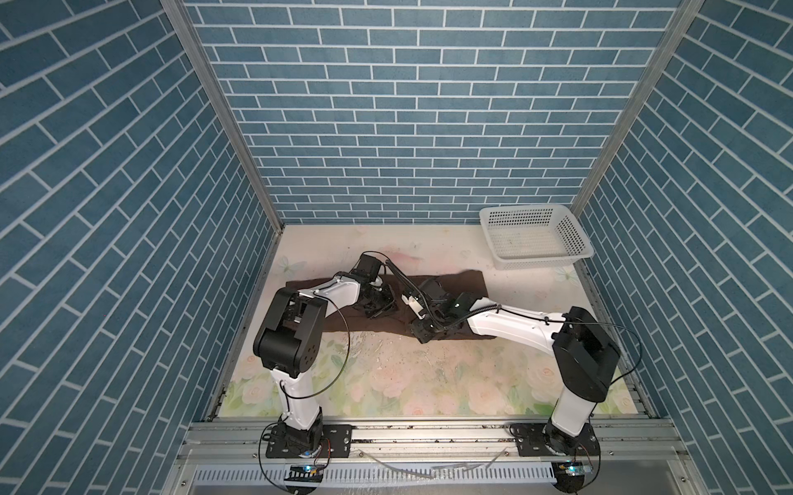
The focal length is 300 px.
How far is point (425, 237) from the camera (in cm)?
121.8
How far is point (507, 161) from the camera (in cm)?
104.7
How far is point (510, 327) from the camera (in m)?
0.548
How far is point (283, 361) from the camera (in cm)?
50.3
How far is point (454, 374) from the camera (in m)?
0.861
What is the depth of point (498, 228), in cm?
120.6
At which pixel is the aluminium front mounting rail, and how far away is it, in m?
(239, 441), 0.766 m
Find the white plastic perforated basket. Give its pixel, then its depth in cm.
(523, 236), 120.0 cm
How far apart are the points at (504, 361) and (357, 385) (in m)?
0.424
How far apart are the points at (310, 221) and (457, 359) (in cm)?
80.3
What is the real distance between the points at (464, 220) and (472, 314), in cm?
73.4
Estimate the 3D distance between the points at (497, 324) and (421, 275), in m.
0.566
